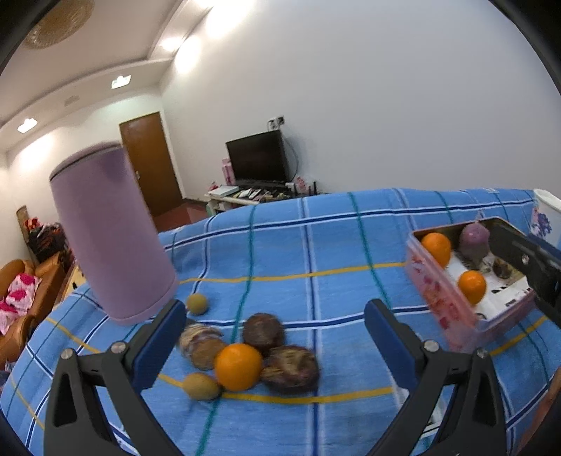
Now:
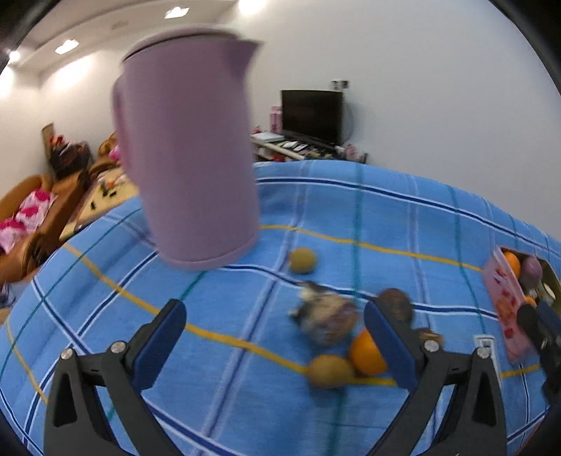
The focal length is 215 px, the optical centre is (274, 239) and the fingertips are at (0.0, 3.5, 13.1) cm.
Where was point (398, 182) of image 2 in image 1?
[289, 210]
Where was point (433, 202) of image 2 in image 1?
[327, 216]
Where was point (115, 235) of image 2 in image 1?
[79, 306]
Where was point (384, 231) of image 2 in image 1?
[280, 260]
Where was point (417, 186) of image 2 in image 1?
[308, 207]
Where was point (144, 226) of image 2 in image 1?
[98, 297]
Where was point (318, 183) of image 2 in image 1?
[215, 236]
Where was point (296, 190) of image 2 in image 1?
[202, 245]
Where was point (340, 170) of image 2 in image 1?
[234, 217]
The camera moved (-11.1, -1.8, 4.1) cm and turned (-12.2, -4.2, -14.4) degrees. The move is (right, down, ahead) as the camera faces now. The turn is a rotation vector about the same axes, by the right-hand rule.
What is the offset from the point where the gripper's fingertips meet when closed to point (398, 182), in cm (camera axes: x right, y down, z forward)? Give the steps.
In image 1: (289, 210)
Lens distortion: too large to triangulate
Estimated depth ≈ 25.7 cm
Right of the camera ≈ 17.4 cm
Down from the camera ≈ -8.0 cm
Offset = (right, down, depth) − fingertips = (17.4, -8.0, 25.7) − (0.0, 3.5, 13.1) = (17.4, -11.5, 12.6) cm
Between the fingers? no
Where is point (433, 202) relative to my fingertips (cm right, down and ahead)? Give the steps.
In image 1: (327, 216)
Lens distortion: too large to triangulate
Estimated depth ≈ 23.6 cm
Right of the camera ≈ 22.2 cm
Down from the camera ≈ -5.3 cm
Offset = (right, down, depth) − fingertips = (22.2, -5.3, 23.6) − (0.0, 3.5, 13.1) = (22.2, -8.8, 10.5) cm
Between the fingers? no
